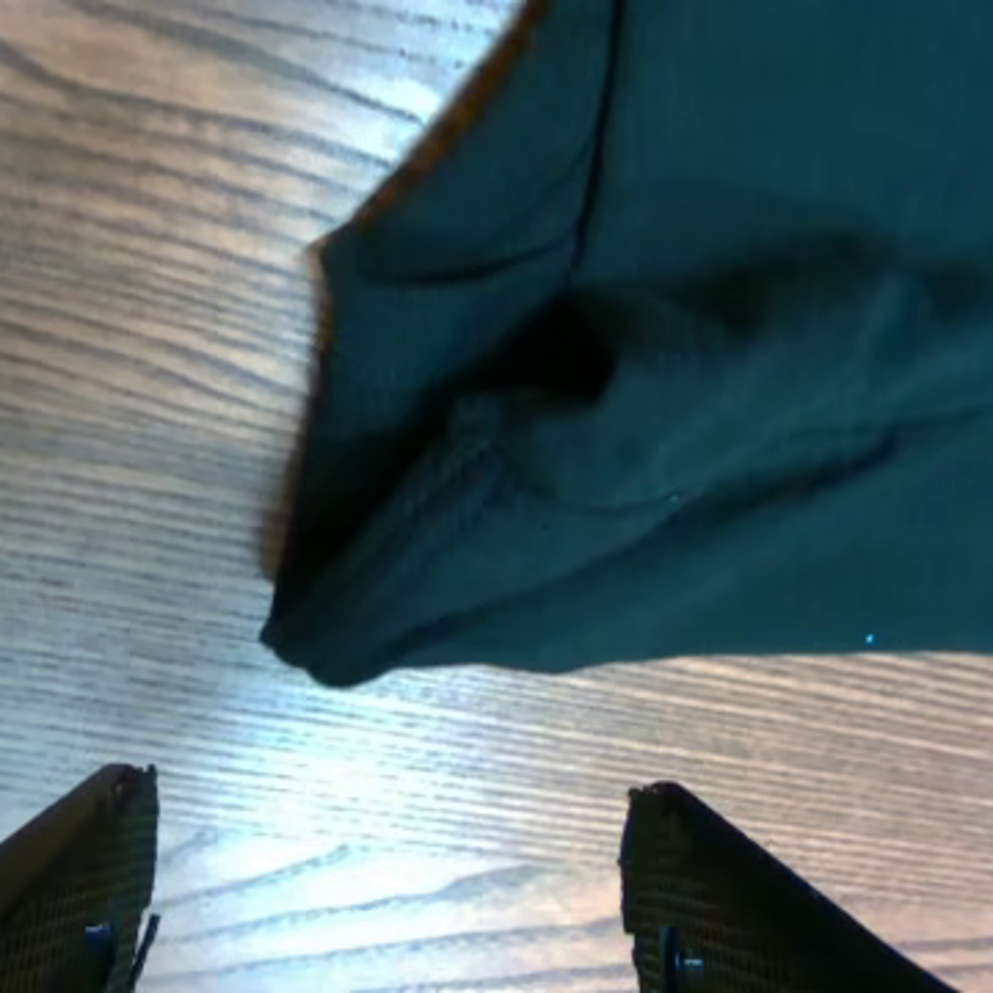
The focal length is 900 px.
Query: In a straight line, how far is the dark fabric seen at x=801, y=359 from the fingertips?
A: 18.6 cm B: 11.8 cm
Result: B
